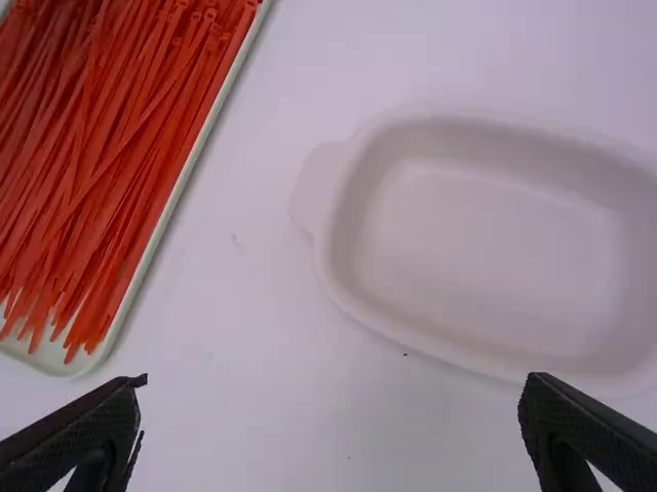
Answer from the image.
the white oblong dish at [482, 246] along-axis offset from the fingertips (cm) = 16.2
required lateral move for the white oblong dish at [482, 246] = right
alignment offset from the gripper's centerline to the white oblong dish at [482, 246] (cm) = right by 9.6 / down by 3.7
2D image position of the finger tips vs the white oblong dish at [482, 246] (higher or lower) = lower
